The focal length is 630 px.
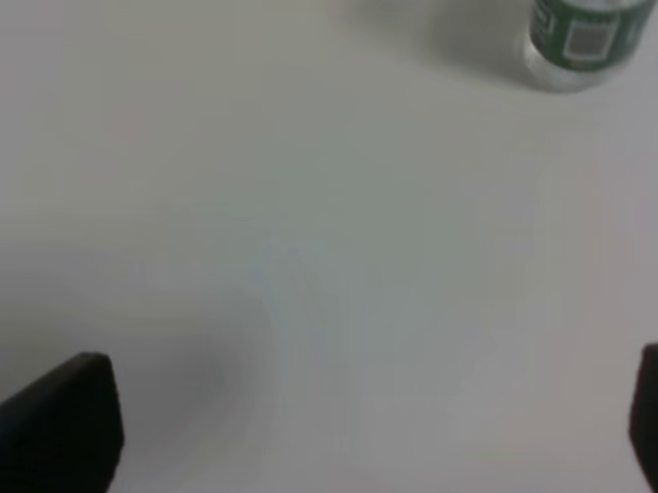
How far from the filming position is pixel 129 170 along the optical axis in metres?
0.39

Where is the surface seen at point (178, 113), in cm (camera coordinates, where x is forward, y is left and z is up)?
(39.6, 9.4, 8.4)

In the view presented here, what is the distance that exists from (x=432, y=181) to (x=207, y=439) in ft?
0.59

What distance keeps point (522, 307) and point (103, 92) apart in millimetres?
294

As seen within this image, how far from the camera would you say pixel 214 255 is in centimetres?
35.6

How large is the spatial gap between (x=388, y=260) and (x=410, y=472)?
0.10m

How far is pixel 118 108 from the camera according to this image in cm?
40.7

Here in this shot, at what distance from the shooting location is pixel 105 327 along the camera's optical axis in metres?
0.35

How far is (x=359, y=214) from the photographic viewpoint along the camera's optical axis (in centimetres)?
34.6

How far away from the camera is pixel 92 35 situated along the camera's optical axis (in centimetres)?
43.3

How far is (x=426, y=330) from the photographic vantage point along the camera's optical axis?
0.32m

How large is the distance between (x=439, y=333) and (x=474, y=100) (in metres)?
0.14

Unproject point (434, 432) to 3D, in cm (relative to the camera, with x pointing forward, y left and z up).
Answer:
(29.9, -4.9, -8.8)

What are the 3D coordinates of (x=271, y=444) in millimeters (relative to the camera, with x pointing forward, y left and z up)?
(312, 28, -98)

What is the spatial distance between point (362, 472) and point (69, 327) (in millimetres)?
183

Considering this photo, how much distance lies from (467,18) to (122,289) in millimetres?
257

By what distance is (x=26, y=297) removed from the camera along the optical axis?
37.1 cm

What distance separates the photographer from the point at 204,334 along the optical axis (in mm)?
340
